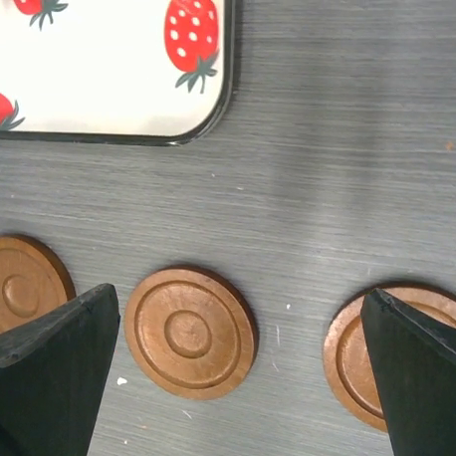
Question: Project the fingertip-to-strawberry tray at (x=67, y=70) vector onto the approach axis: how long is it? No need to be exact. Answer in a sentence.
Answer: Ignoring sideways offset, the strawberry tray at (x=67, y=70) is ahead of the fingertips along the approach axis by 9 inches.

Question: how far till the fingertips are even with the coaster at (x=189, y=328)
No need to be exact. Answer in a sentence.
Answer: Ignoring sideways offset, the coaster at (x=189, y=328) is ahead of the fingertips along the approach axis by 3 inches.

Question: Is it a move to the right to line the TCP up with the coaster at (x=189, y=328)? Reply YES or NO.
Answer: NO.

Question: What's the lateral misalignment of the strawberry tray at (x=67, y=70) relative to the jaws? No need to be exact. Answer in a sentence.
Answer: The side offset from the fingertips to the strawberry tray at (x=67, y=70) works out to 5 inches to the left.

